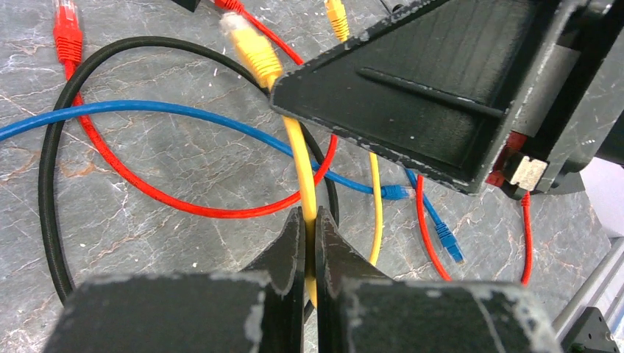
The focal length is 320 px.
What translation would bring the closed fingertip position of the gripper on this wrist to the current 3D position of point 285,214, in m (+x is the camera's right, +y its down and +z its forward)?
(-0.023, 0.010, 0.098)

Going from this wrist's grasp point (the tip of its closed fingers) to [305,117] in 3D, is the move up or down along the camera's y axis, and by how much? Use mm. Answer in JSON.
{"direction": "up", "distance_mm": 41}

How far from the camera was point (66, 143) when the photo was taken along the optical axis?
7.52 inches

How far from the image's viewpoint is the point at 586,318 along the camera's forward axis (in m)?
0.392

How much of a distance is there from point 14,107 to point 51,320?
12.3 centimetres

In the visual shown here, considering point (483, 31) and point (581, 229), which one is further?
point (581, 229)

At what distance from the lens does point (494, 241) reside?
0.360 meters

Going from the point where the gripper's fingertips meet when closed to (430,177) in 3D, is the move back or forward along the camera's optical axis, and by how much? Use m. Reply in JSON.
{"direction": "back", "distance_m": 0.048}

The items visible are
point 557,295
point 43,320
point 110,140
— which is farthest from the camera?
point 557,295

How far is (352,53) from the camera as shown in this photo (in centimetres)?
11.0

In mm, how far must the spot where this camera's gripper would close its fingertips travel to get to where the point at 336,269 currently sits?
69

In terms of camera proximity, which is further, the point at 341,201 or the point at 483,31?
the point at 341,201

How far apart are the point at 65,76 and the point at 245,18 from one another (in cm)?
14.0

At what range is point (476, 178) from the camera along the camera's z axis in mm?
95

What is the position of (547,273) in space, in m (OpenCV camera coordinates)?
(0.287, 0.119, 0.394)

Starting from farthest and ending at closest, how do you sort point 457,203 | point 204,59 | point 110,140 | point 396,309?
point 457,203, point 204,59, point 110,140, point 396,309

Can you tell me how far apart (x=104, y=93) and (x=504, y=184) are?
23.5 centimetres

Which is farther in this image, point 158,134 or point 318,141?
point 318,141

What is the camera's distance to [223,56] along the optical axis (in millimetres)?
246

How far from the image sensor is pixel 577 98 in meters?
0.089

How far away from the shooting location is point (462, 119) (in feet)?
0.334

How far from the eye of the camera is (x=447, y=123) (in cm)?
10.4

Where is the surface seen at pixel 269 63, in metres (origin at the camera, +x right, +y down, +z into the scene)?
(-0.020, -0.048, 0.134)

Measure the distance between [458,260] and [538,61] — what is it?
26.4cm

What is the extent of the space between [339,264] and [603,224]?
2.186 feet

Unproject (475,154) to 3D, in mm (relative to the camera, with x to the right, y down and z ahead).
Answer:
(49, -7, 99)

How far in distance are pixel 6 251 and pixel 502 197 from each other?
17.81 inches
